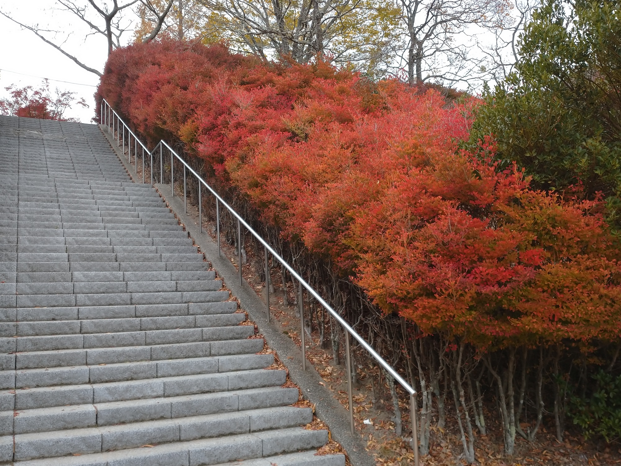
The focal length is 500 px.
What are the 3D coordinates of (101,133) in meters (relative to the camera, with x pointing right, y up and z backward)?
(-6.92, 3.29, -16.56)

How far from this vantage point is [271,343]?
5.32m

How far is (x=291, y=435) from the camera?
405 centimetres

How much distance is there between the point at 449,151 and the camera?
4117mm

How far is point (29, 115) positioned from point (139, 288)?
19.4 metres

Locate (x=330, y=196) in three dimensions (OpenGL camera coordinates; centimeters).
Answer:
(19, 33, -461)

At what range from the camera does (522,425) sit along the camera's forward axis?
438 centimetres

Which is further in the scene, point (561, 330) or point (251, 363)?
point (251, 363)

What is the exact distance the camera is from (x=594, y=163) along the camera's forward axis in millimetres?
3695

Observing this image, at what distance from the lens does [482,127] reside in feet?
14.2

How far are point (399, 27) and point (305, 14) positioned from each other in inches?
167

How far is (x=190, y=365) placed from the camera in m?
4.71

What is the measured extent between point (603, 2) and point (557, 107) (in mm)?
999

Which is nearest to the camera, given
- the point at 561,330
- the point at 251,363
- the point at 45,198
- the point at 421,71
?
the point at 561,330

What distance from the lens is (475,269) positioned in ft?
11.1

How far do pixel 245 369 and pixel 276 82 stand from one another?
6800mm

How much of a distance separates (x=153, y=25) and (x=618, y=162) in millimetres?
24795

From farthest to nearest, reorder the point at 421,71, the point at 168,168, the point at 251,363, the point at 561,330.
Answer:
the point at 421,71 > the point at 168,168 > the point at 251,363 > the point at 561,330

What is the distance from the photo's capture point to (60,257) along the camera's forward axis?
20.8 ft

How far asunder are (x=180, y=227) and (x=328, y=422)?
4.90 metres

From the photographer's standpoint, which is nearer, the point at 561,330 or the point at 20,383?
the point at 561,330

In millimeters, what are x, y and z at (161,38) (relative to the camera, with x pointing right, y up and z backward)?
(-4738, 6178, -15906)

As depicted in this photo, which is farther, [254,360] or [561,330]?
[254,360]
